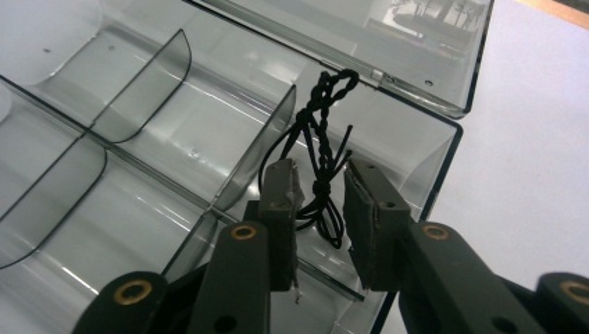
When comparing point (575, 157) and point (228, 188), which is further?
point (575, 157)

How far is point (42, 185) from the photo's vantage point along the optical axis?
114mm

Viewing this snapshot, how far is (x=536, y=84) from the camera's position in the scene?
159mm

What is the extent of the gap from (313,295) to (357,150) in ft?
0.215

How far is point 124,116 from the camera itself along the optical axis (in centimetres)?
12.9

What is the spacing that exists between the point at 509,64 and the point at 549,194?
73 millimetres

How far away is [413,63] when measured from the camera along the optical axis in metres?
0.162

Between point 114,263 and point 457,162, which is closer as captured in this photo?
point 114,263

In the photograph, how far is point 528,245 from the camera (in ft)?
0.424

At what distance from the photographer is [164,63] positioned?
0.137 metres

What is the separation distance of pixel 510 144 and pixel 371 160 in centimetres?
7.1

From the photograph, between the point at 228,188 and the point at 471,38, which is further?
the point at 471,38

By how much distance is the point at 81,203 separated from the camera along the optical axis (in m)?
0.129

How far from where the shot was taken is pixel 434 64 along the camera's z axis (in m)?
0.162

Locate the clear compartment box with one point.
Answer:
(138, 139)

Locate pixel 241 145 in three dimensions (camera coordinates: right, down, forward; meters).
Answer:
(-0.025, -0.010, 0.140)

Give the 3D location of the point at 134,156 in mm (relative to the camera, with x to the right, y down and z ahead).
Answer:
(-73, -5, 137)

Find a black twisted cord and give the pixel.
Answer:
[320, 131]

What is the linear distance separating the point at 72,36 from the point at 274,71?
112 mm
